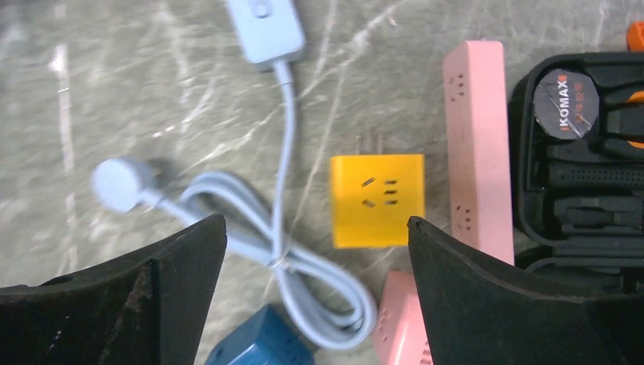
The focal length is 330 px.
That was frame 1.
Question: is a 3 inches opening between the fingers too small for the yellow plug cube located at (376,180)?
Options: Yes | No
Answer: No

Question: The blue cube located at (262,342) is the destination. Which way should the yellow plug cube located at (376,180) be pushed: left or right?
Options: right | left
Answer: left

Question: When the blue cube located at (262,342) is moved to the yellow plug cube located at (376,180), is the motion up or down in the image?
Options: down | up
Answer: up

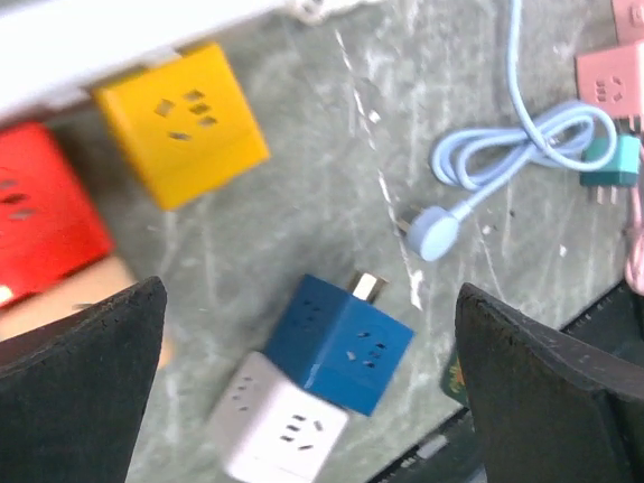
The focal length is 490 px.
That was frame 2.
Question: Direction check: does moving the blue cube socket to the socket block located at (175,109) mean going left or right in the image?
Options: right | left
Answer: left

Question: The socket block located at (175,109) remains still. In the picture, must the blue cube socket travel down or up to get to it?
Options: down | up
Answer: up

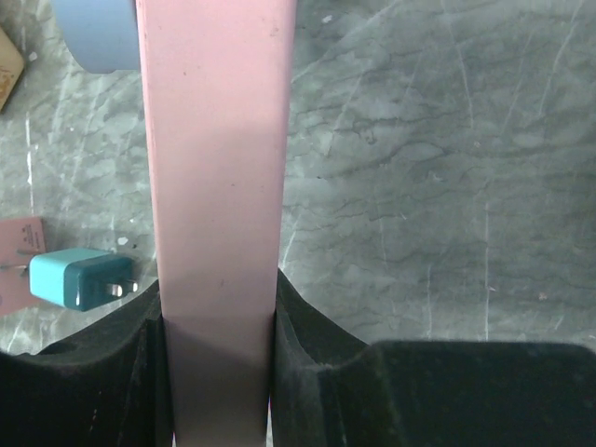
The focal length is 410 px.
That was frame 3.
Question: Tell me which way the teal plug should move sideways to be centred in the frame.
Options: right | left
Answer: right

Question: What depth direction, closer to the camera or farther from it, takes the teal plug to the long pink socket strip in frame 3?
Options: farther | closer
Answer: closer

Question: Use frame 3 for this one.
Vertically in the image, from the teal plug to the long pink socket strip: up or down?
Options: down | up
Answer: up

